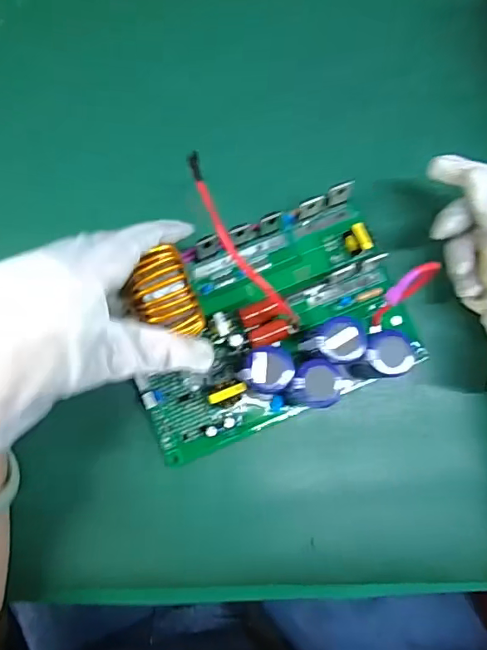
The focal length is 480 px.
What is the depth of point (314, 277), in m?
0.289
